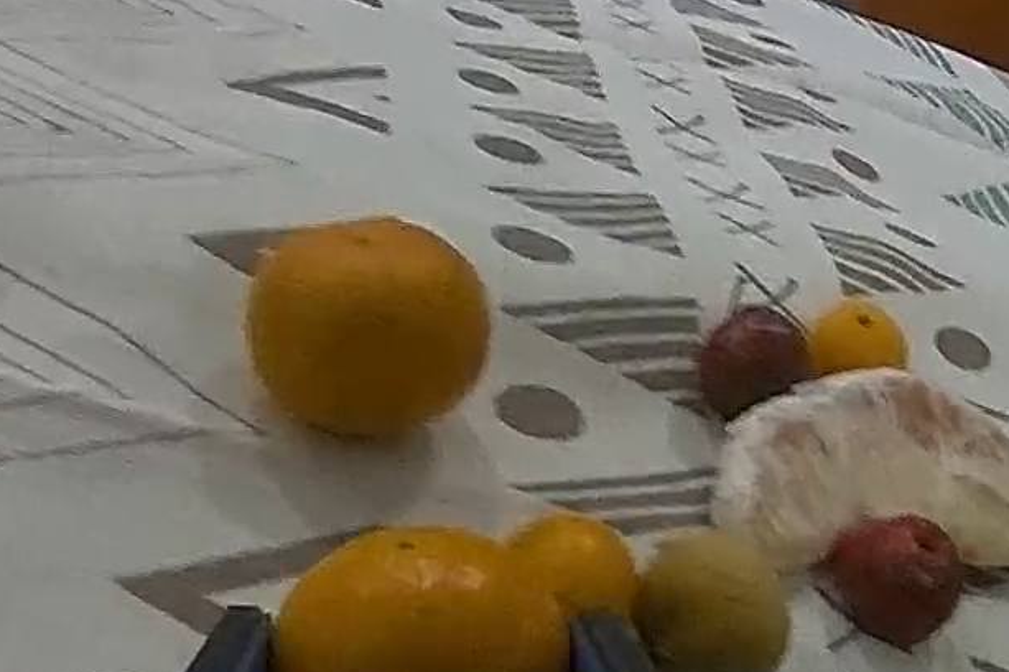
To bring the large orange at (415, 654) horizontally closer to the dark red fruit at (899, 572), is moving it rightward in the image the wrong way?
no
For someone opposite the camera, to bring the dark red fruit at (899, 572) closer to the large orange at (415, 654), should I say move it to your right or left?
right
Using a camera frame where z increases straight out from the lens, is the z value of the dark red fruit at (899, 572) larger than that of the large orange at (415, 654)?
yes
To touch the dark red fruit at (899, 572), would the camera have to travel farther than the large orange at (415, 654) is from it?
yes
